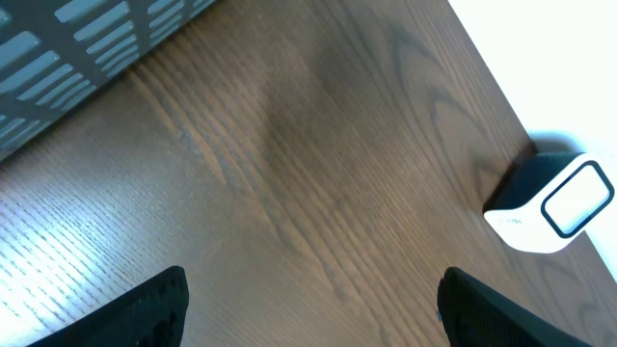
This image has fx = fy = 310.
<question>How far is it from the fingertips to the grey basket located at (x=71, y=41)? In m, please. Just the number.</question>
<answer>0.137</answer>
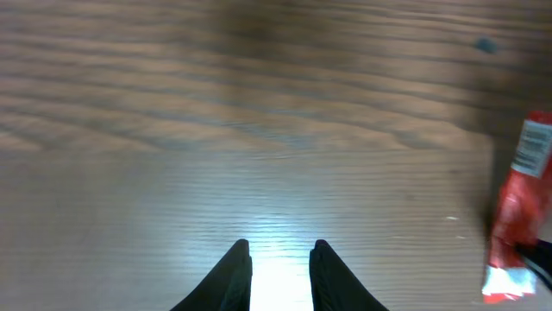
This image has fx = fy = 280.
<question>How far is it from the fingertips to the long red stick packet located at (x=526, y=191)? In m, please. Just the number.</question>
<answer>0.195</answer>
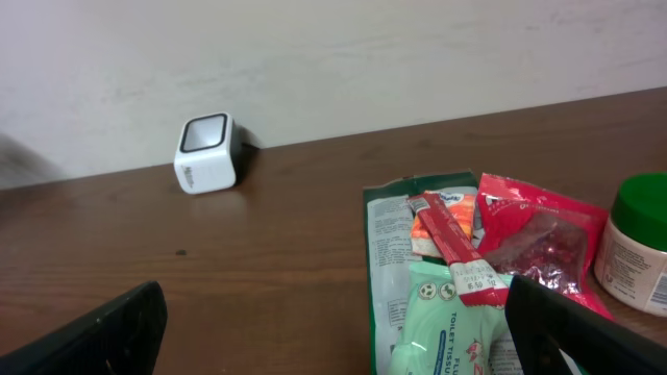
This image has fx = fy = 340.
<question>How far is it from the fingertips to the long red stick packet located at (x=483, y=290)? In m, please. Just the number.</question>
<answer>0.155</answer>
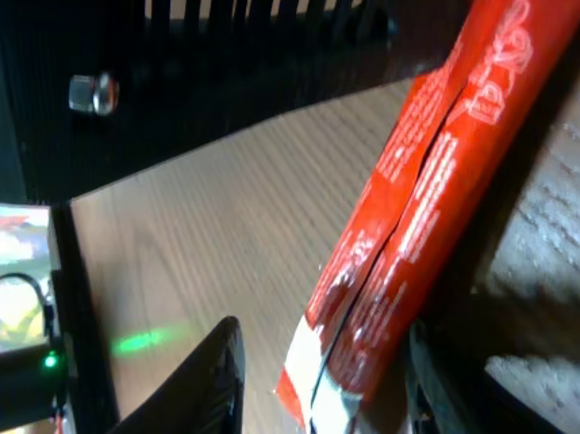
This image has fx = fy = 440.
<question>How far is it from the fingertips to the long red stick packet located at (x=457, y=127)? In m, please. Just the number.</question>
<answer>0.055</answer>
